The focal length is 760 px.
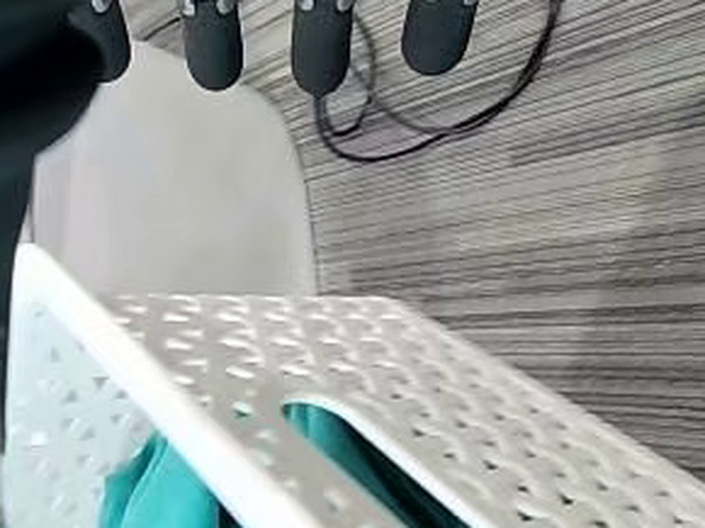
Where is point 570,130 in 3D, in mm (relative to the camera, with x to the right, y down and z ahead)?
(187, -117, 706)

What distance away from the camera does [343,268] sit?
0.900 m

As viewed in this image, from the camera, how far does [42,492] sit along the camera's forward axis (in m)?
0.270

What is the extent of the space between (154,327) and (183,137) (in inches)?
25.91

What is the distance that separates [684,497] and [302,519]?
11.7 centimetres

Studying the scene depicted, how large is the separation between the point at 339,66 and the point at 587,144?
56.0cm

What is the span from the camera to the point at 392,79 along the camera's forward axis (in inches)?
32.95

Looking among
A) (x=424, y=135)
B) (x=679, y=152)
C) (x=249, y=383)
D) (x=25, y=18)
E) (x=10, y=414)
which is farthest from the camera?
(x=424, y=135)

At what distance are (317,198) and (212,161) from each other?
14.1 centimetres

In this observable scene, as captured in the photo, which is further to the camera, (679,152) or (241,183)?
(241,183)

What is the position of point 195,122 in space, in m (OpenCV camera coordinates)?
(-0.176, -0.158, 0.843)

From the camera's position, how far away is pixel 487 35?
0.757m

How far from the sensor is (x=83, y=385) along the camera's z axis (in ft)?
0.860

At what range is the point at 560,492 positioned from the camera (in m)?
0.202

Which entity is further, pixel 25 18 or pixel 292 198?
pixel 292 198

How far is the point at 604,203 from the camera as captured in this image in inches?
27.06

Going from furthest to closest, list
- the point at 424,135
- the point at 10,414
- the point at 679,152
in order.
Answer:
the point at 424,135, the point at 679,152, the point at 10,414

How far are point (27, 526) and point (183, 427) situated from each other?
0.470 ft

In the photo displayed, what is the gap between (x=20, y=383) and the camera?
0.811 ft

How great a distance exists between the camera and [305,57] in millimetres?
173

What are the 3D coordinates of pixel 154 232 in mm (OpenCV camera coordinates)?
(-206, -33, 776)

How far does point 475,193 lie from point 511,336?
0.143 metres

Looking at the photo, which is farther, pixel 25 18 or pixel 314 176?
pixel 314 176
